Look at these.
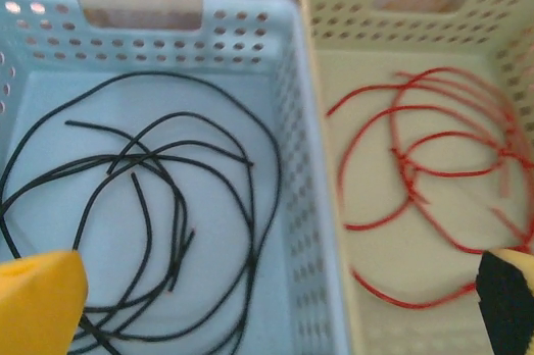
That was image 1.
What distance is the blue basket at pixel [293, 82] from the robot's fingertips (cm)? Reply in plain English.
About 18.2 cm from the blue basket at pixel [293, 82].

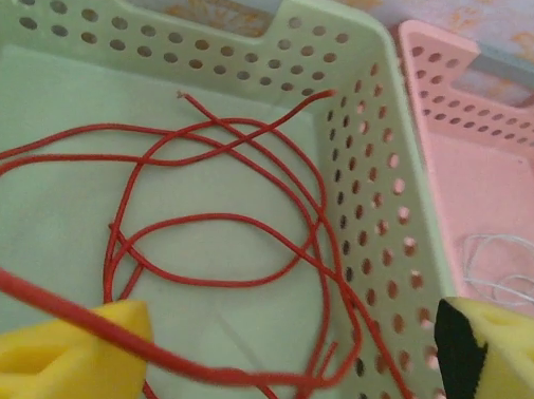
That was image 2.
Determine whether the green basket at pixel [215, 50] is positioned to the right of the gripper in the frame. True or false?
false

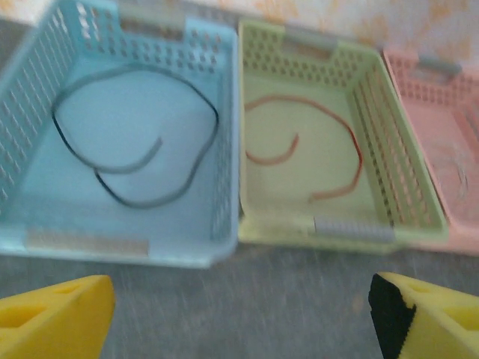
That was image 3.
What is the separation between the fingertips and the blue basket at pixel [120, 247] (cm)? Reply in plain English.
Something like 13.7 cm.

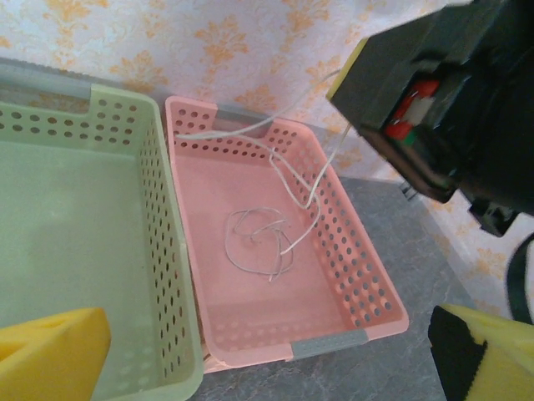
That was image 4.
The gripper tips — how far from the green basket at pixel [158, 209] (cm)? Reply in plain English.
About 23.8 cm.

